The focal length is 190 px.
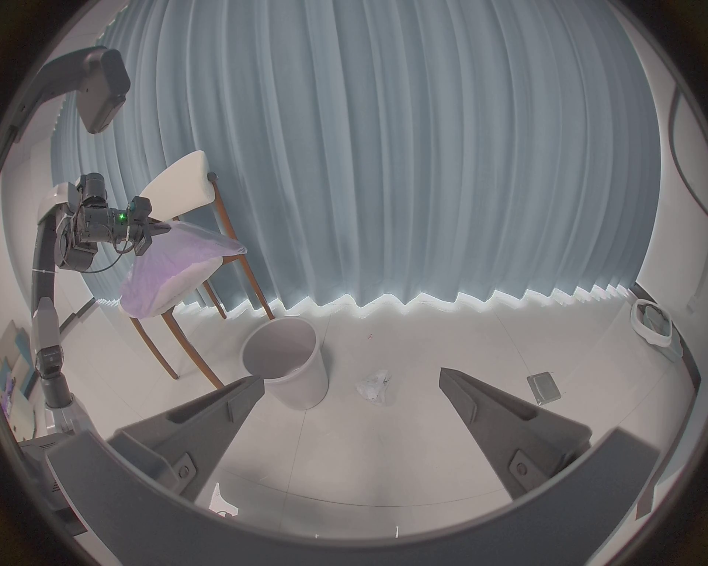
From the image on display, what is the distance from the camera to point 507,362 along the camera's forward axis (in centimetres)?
55.5

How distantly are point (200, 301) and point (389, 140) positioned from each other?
1259 millimetres

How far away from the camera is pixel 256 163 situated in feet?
1.950

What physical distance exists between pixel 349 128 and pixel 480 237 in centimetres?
62.2

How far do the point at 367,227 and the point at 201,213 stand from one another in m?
0.694

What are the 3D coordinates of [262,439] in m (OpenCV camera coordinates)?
(-0.267, 0.451, 0.425)

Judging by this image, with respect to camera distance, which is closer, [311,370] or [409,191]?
[311,370]

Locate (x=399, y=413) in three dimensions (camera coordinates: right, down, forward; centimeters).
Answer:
(13.3, 38.1, 48.4)

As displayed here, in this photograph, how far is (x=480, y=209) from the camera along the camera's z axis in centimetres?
60.2

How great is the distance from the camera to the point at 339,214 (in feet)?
2.215

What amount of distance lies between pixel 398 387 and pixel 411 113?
0.861 meters

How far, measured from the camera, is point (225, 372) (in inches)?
23.92

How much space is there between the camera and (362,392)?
1.698ft

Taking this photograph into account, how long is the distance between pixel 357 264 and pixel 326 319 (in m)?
0.275

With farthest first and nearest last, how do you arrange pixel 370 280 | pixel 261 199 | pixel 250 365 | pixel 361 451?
pixel 370 280 > pixel 261 199 > pixel 250 365 > pixel 361 451

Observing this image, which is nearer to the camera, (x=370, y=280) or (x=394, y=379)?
(x=394, y=379)

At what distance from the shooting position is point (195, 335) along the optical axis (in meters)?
0.772

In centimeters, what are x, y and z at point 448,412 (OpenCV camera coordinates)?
(27.9, 38.3, 46.4)

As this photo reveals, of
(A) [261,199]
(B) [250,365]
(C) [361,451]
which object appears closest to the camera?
(C) [361,451]

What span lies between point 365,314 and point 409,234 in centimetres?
38.9

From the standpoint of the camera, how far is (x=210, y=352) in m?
0.687

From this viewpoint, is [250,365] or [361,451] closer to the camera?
[361,451]

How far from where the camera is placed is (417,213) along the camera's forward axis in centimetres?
65.5
